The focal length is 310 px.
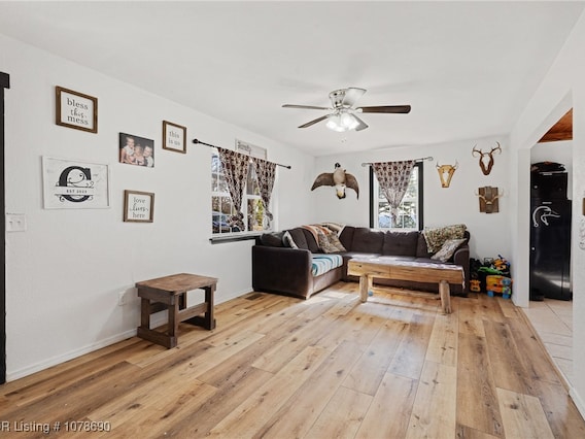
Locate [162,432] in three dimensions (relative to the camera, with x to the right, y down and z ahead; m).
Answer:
(-0.69, 1.13, 1.64)

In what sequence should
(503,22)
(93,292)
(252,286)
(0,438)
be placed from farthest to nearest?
(252,286) → (93,292) → (503,22) → (0,438)

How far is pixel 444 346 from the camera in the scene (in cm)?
279

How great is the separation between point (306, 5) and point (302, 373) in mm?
2382

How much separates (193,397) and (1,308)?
1424 mm

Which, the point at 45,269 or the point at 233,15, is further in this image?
the point at 45,269

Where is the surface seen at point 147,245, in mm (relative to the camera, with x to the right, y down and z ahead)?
(-1417, 257, 3021)

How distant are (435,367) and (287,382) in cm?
113

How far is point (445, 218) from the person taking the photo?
5349 millimetres

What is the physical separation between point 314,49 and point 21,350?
9.77 ft

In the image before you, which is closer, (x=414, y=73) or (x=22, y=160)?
(x=22, y=160)

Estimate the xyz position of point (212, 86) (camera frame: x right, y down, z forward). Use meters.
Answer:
(-0.74, -1.24, 2.89)

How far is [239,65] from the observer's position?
2.49m

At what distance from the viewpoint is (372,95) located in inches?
121

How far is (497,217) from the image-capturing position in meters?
4.96

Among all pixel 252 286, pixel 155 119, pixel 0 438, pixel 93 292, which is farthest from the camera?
pixel 252 286

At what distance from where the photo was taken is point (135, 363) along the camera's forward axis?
2.39m

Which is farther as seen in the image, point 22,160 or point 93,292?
point 93,292

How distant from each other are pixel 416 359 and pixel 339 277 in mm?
2704

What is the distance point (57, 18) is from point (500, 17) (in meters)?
2.66

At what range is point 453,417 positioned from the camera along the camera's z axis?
1823mm

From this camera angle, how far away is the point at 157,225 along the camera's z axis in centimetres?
312

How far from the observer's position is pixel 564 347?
9.05ft
